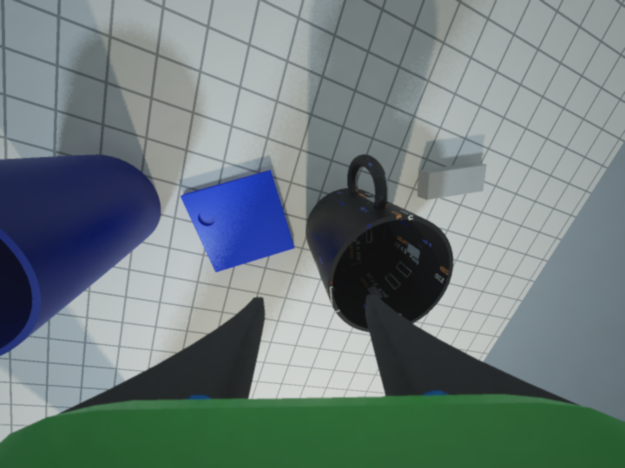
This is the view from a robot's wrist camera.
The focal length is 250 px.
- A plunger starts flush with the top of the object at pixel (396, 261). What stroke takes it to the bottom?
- Roughly 11.2 centimeters
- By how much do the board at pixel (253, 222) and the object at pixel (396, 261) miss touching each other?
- Roughly 1.5 centimeters
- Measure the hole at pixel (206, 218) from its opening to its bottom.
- Roughly 0.4 centimeters
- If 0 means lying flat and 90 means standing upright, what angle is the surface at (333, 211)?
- Roughly 90 degrees
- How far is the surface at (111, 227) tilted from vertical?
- Roughly 0 degrees
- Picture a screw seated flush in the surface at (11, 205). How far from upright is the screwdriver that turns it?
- Roughly 90 degrees
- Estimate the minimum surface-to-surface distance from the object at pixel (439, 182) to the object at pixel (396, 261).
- Roughly 4.1 centimeters
